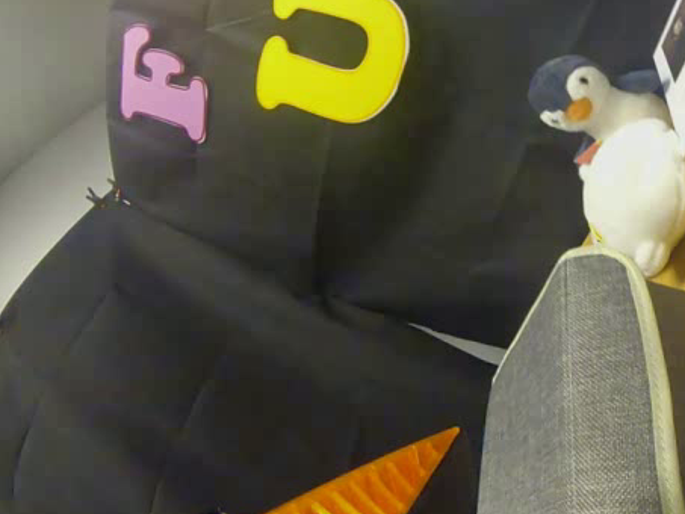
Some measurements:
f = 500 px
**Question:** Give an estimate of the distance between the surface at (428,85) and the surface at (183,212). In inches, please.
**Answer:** About 30.9 inches apart.

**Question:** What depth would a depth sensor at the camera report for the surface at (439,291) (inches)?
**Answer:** 45.2 inches from the camera.

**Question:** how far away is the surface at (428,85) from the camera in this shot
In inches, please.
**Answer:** Somewhere near 32.8 inches.

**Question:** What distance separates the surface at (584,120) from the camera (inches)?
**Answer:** It's about 20.5 inches away.

